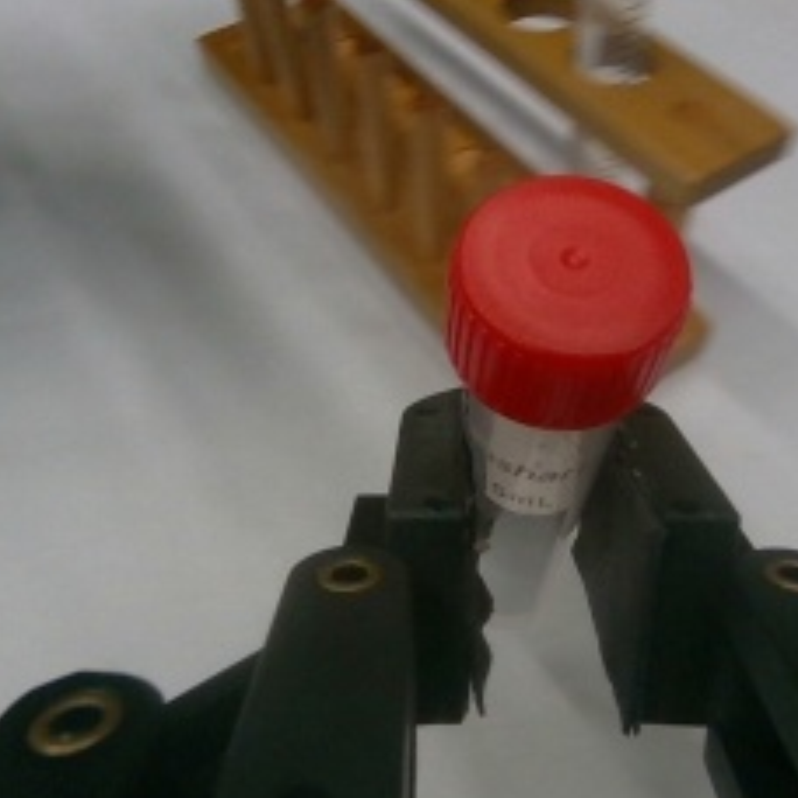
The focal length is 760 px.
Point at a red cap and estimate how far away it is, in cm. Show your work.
Location: (572, 271)
Endpoints: (560, 428), (575, 177)
Span in the image = √((575 − 560)² + (428 − 177)²) = 251 px
True span ≈ 1.9 cm
Depth = focal length × true span ÷ span in the image = 760 × 1.9 ÷ 251 = 5.8 cm
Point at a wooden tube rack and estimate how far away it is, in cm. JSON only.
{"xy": [684, 124], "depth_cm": 17.9}
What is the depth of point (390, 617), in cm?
6.4
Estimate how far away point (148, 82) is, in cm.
33.3
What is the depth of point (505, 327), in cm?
5.1
